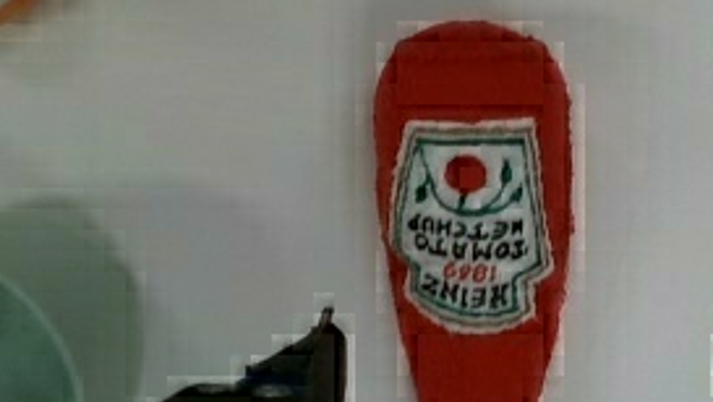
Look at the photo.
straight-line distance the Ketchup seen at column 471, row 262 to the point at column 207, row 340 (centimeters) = 11.0
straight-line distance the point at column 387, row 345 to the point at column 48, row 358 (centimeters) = 13.4
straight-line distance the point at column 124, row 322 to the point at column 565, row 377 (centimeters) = 16.8
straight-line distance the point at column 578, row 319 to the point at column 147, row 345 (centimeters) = 16.6
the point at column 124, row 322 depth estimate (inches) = 12.1
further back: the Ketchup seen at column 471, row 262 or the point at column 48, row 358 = point at column 48, row 358
